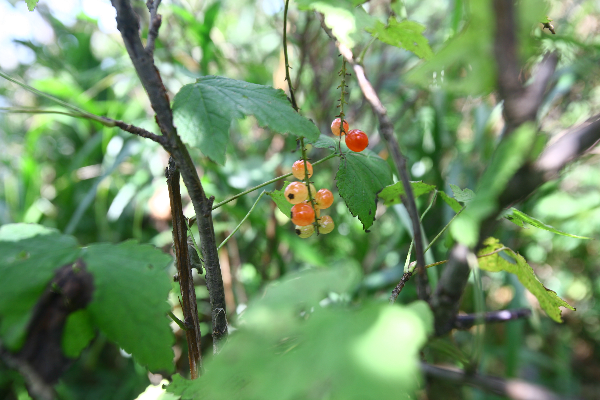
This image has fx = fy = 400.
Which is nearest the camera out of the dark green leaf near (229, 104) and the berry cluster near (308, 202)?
The dark green leaf
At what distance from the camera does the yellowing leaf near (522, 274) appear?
6.3 inches
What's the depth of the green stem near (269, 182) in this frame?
6.8 inches
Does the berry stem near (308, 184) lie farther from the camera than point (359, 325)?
Yes
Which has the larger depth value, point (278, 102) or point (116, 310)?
Point (278, 102)
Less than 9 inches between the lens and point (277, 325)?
Yes
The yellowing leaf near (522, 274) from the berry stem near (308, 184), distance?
3.7 inches
